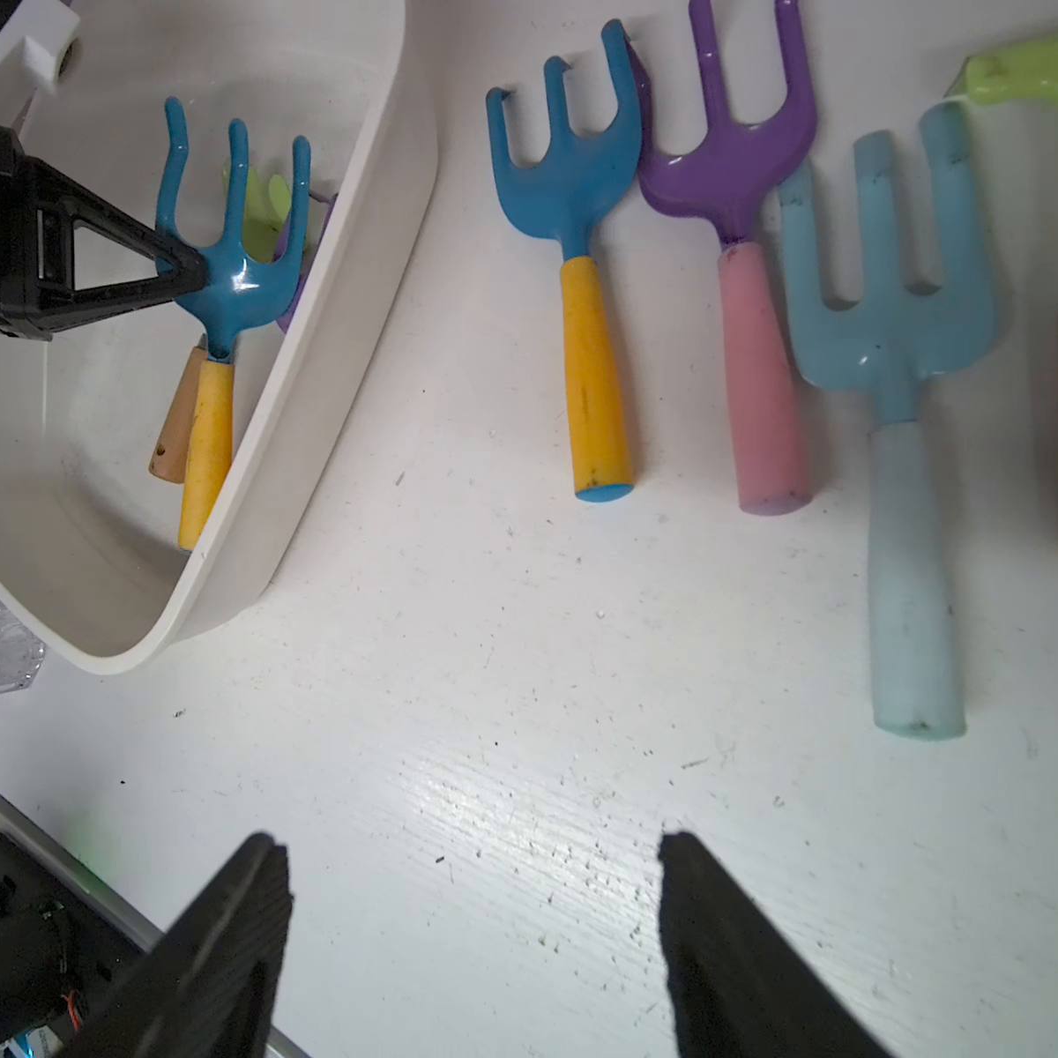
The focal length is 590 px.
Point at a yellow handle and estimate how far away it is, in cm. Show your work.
Pixel: (594, 380)
Edges: (580, 257), (606, 499)
Size in pixels = √((606 − 580)² + (499 − 257)²) = 243 px
Physical size ≈ 10.4 cm
Distance from the camera = focal length × physical size ÷ size in pixels = 590 × 10.4 ÷ 243 = 25.3 cm
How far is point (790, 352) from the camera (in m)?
0.243
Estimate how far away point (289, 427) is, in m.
0.275
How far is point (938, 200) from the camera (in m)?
0.221
